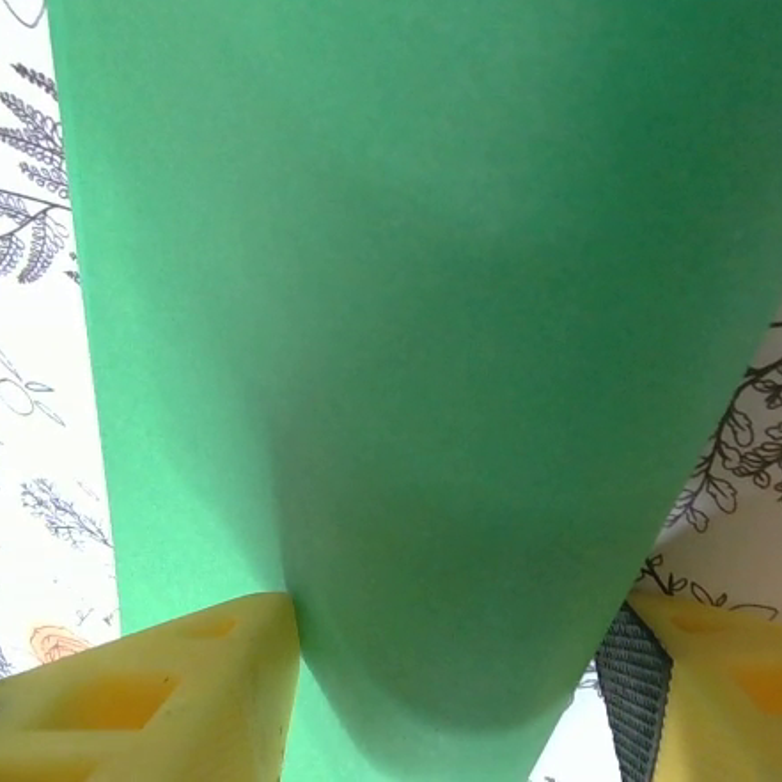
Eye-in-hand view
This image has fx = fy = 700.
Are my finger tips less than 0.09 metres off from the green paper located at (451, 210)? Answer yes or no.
yes

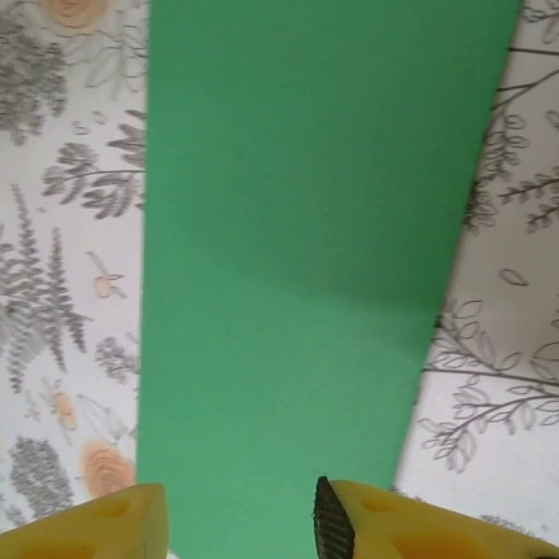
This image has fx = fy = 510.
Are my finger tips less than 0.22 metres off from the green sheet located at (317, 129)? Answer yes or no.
yes

